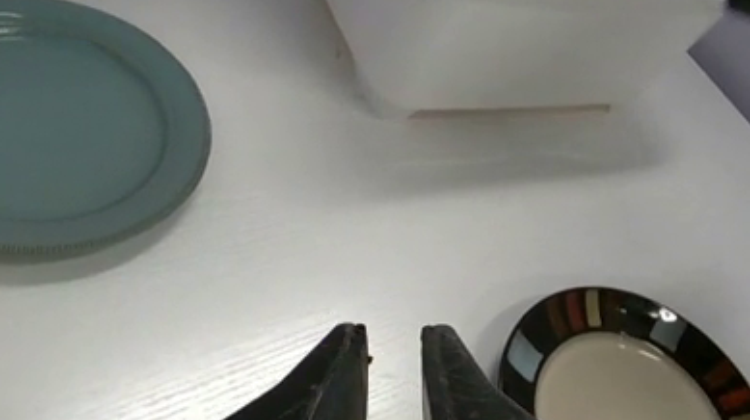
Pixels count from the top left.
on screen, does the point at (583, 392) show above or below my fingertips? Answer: below
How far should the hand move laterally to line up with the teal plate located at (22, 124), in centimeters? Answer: left: 24.2 cm
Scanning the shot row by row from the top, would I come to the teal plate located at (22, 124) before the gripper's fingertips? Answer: yes
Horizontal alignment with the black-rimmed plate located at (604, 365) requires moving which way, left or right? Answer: right
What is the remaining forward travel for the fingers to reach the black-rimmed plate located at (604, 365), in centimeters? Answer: 19.6 cm
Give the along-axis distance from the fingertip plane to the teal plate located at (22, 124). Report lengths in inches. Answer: 11.0 in
